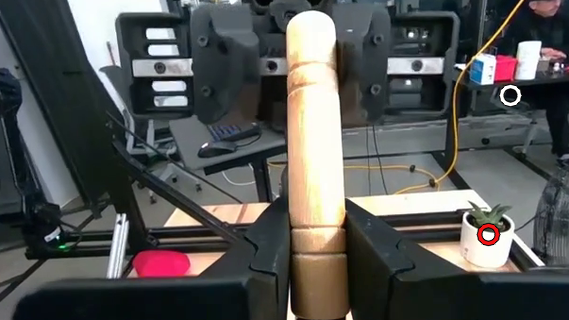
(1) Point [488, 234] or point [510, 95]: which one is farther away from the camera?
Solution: point [510, 95]
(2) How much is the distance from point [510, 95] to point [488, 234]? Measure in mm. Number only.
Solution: 2655
